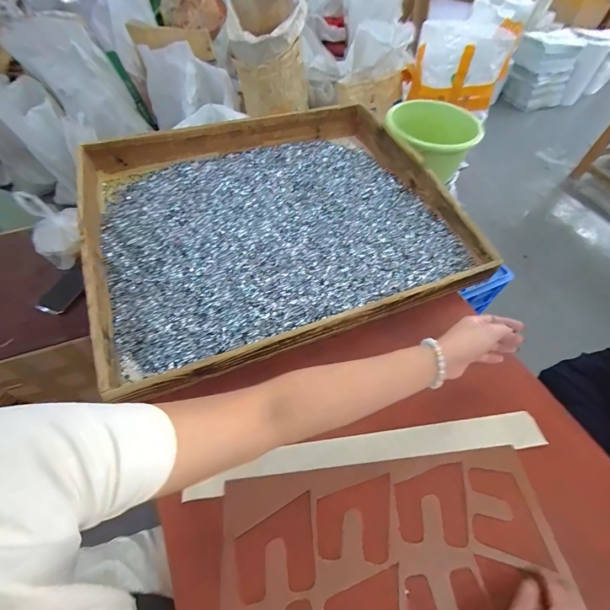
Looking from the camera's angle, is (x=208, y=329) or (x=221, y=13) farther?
(x=221, y=13)

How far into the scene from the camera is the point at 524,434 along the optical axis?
46.4 centimetres

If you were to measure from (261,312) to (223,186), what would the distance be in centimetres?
37.6

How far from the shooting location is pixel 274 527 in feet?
1.300

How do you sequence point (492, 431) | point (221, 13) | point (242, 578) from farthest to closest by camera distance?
point (221, 13) > point (492, 431) > point (242, 578)

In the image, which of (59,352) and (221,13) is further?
(221,13)

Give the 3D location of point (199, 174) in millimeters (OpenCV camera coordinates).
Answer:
(-256, -318, 768)

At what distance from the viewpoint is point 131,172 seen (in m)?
0.755

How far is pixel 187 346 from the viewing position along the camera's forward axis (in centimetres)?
50.4

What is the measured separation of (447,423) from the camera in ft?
1.566

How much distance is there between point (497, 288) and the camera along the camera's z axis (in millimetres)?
1081

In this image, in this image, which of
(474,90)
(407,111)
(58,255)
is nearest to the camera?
(58,255)

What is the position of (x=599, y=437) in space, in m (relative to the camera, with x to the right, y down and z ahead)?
(0.585, 0.263, 0.626)

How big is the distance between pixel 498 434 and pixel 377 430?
0.583 feet

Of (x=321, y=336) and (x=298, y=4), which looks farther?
(x=298, y=4)

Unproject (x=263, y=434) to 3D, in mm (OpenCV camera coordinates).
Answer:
(-44, 137, 333)

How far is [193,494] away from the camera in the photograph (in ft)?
1.326

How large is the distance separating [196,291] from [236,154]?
442 millimetres

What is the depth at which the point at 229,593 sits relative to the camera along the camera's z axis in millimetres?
359

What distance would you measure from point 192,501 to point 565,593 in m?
0.433

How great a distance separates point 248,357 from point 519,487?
16.63 inches

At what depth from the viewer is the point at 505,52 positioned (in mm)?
1312

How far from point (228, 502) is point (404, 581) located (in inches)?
9.07
